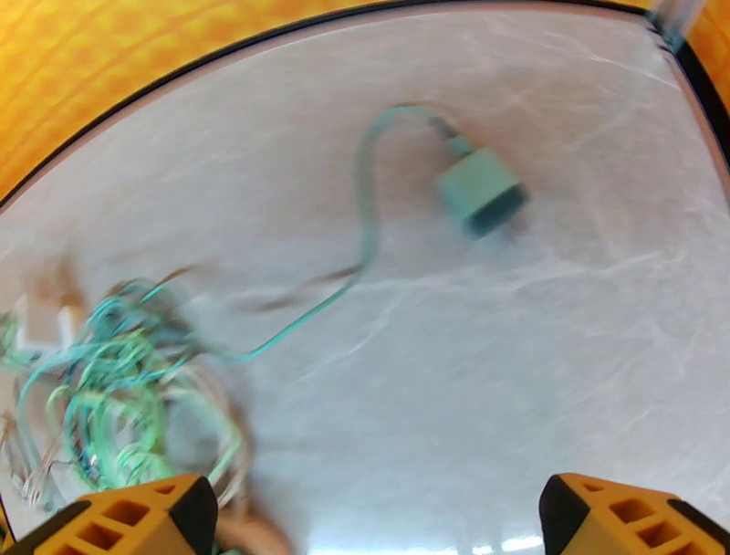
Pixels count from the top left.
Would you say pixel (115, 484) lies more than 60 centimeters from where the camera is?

no

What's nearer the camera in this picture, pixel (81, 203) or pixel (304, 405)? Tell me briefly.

Pixel (304, 405) is closest.

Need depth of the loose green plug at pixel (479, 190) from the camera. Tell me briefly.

Maybe 22.0 centimeters.

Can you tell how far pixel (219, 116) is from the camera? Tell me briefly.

28.3 centimeters.

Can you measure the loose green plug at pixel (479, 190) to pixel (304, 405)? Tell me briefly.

Somewhere around 17.8 centimeters.

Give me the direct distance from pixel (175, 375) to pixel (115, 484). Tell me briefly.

About 15.7 centimeters, straight-line.

